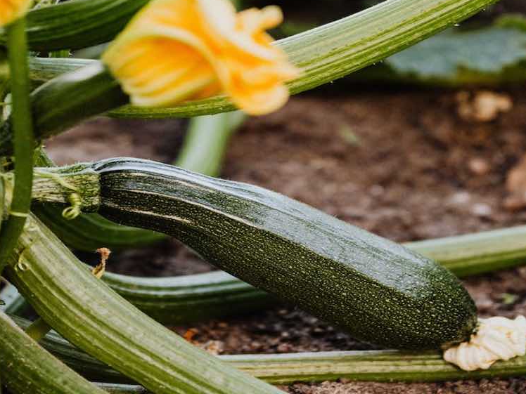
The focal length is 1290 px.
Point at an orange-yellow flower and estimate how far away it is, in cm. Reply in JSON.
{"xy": [200, 53], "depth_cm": 45.6}
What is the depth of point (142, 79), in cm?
47.0
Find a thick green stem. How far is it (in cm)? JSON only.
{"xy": [19, 142], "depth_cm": 49.9}
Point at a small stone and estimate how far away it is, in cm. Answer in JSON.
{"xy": [482, 105], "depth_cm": 95.6}
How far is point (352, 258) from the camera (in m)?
0.601
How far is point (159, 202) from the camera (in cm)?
59.4
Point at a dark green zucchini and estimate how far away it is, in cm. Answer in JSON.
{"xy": [296, 253], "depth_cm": 59.6}
